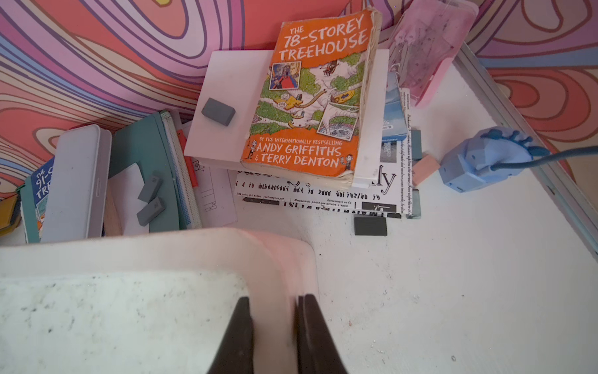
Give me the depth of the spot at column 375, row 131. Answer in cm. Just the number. 27.5
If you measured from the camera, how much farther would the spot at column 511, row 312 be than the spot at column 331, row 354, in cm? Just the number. 24.6
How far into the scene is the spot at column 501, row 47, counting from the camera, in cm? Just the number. 39.9
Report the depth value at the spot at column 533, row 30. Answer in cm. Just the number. 35.1
